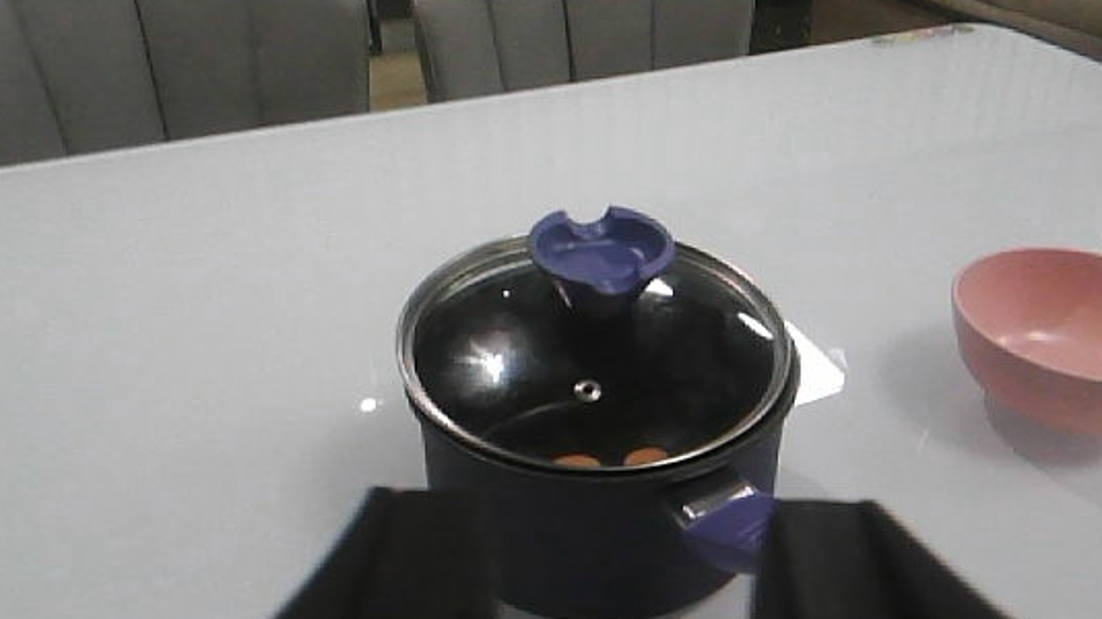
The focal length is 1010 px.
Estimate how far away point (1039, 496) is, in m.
0.491
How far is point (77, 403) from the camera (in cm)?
54.6
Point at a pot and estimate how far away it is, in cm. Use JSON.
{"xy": [599, 372], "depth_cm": 40.5}
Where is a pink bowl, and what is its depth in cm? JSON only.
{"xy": [1084, 341], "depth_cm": 57.6}
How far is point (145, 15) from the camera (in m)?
1.251
